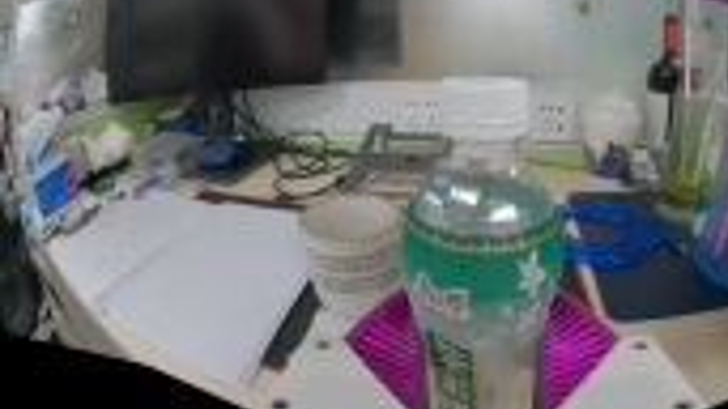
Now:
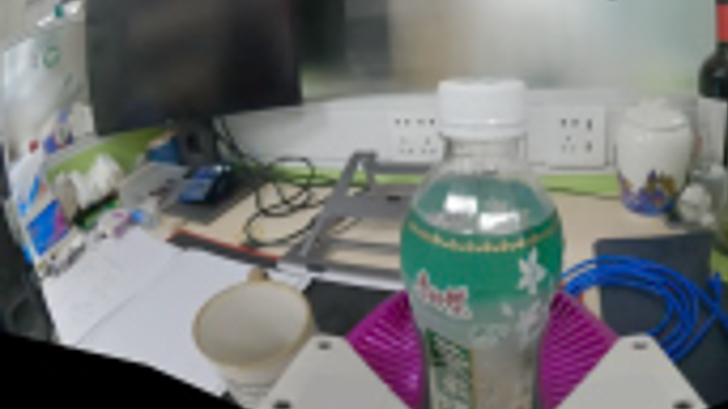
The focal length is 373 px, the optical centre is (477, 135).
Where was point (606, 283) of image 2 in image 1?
[577, 217]
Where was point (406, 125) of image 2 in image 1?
[414, 106]
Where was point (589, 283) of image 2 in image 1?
[564, 217]
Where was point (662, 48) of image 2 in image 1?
[619, 54]
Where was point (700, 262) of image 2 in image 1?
[649, 206]
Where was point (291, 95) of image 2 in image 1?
[316, 75]
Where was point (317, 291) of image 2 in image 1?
hidden
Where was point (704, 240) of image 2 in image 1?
[651, 195]
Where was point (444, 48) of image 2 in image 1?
[449, 45]
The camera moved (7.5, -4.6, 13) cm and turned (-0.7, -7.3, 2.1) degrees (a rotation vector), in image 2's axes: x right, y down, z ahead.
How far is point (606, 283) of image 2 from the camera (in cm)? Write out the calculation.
Same point in image 1: (577, 217)
Lens distortion: too large to triangulate
Depth ≈ 32.6 cm
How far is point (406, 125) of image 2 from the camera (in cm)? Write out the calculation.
Same point in image 1: (414, 106)
Lens distortion: small
With the camera's turn undone = (414, 106) rotated by (0.7, 7.3, -2.1) degrees = (461, 103)
Parallax in x = 461 - 406 = 55 px
Pixels from centre = 461 - 477 = -16 px
Depth = (focal length × move right - pixels from centre × move ahead) / parallax = (373 × 7.5 - (-16) × 13) / 55 = (2797.5 - (-208)) / 55 = 3005.5 / 55 = 54.6 cm
